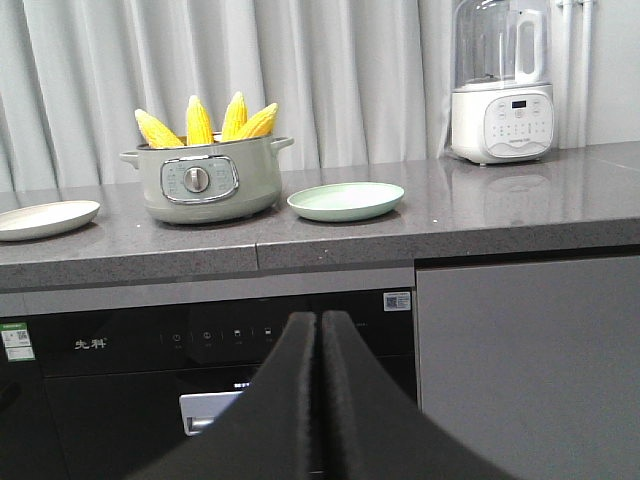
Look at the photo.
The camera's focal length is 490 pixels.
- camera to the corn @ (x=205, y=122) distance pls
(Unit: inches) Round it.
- Maybe 38 in.
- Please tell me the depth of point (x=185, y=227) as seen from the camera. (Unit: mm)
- Approximately 829 mm.
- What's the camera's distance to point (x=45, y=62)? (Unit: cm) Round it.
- I'd estimate 127 cm.
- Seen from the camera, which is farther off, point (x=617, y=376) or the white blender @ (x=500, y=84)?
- the white blender @ (x=500, y=84)
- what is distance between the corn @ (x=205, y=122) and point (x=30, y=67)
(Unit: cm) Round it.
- Approximately 67 cm.
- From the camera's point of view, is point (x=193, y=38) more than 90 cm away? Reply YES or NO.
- YES
